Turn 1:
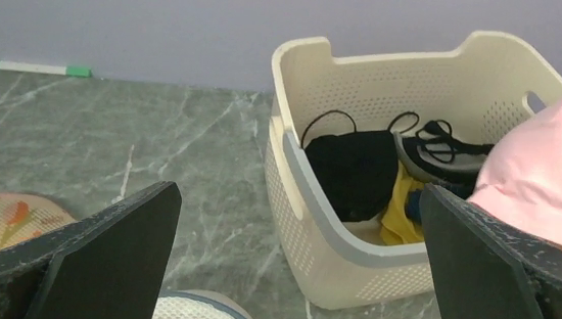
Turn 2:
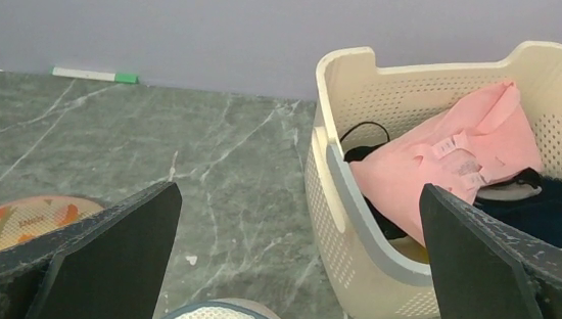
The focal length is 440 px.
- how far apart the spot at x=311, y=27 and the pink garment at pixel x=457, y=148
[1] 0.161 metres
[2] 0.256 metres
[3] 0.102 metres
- 2
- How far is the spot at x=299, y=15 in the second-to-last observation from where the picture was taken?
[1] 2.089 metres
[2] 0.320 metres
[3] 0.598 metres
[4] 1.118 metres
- 3
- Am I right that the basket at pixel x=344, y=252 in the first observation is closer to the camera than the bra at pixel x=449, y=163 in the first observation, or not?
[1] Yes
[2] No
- 1
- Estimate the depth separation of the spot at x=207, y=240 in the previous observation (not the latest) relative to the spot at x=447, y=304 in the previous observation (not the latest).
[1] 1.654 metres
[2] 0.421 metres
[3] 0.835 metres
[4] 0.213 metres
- 2
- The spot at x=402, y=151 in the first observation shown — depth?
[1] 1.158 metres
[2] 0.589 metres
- 2
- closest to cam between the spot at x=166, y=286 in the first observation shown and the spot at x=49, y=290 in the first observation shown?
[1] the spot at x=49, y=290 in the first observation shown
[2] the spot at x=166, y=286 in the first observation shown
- 1
